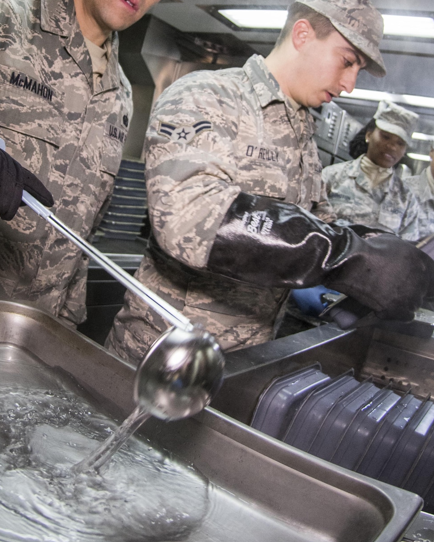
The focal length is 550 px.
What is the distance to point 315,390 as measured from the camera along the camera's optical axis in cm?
125

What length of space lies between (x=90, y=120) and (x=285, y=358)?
1.02 metres

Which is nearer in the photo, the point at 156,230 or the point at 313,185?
the point at 156,230

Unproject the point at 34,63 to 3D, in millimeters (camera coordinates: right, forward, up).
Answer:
(-550, 1667, 624)

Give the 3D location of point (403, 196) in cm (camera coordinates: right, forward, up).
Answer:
(161, 480, 64)

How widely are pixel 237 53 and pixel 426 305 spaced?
195 cm

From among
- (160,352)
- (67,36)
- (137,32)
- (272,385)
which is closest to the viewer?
(160,352)

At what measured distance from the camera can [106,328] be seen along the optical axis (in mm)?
3047

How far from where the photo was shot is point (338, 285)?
133 cm

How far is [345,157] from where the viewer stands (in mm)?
5447

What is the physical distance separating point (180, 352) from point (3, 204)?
47 centimetres

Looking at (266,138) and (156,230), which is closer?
(156,230)

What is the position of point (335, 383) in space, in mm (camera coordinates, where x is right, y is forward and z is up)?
(292, 1356, -279)

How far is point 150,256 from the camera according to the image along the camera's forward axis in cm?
175

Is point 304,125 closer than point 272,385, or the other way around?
point 272,385

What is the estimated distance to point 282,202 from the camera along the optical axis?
4.64ft

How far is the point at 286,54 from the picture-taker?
1768mm

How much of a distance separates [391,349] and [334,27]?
1.05 metres

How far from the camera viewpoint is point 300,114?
1835mm

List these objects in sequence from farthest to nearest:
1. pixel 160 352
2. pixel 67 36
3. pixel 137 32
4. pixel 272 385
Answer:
pixel 137 32 → pixel 67 36 → pixel 272 385 → pixel 160 352

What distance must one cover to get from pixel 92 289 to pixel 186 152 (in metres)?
1.63

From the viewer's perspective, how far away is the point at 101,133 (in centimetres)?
183

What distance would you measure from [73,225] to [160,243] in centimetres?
58
